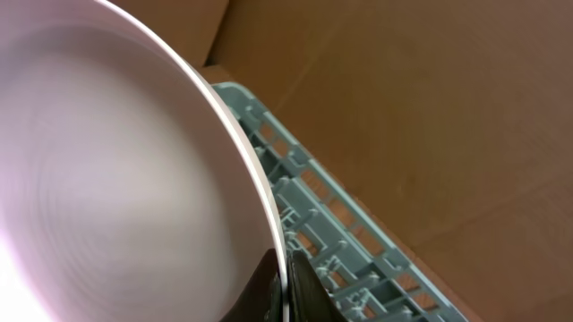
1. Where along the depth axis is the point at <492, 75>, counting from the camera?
388mm
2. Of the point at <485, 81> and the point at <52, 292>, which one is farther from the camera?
the point at <485, 81>
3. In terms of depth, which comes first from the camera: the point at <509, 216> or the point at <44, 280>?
the point at <44, 280>
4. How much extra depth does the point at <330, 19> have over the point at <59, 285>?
336mm
